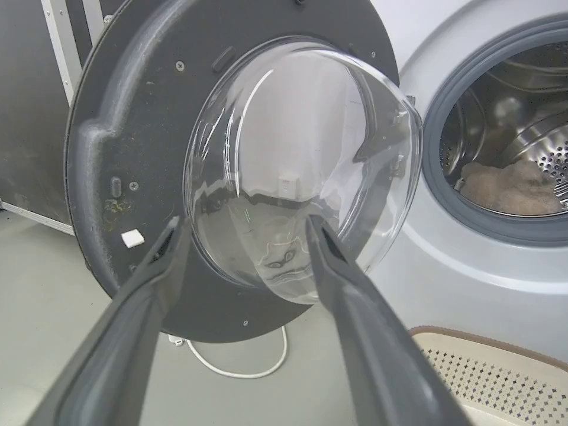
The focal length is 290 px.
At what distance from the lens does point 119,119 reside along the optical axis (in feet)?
0.688

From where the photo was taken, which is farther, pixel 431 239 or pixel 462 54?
pixel 431 239

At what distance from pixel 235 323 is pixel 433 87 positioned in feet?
1.541

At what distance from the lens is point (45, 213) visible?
0.926 meters

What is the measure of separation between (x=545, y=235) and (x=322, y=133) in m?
0.450

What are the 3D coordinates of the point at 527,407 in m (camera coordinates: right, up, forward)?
(0.437, -0.349, 0.542)

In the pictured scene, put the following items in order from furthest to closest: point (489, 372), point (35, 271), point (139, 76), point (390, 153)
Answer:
point (35, 271) > point (489, 372) > point (390, 153) > point (139, 76)

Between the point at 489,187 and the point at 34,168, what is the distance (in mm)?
1288

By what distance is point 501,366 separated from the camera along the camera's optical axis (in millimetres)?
544

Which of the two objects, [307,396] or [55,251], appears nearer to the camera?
[307,396]

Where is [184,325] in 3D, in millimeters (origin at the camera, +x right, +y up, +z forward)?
(-99, -112, 278)

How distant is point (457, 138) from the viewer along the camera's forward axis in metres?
0.821

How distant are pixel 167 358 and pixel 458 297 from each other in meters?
0.658

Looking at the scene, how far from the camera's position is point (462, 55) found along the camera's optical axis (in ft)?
1.470

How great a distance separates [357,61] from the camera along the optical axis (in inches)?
11.47

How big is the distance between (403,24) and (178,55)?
1.257 ft

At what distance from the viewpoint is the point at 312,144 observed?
0.288 metres

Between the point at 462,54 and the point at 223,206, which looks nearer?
the point at 223,206

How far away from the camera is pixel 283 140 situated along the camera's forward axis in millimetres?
270

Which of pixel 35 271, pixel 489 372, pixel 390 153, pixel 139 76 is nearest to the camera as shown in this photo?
pixel 139 76

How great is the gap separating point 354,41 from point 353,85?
86 millimetres

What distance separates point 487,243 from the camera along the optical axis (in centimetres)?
54.7

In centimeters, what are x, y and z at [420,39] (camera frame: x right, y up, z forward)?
(20.6, 26.3, 44.5)
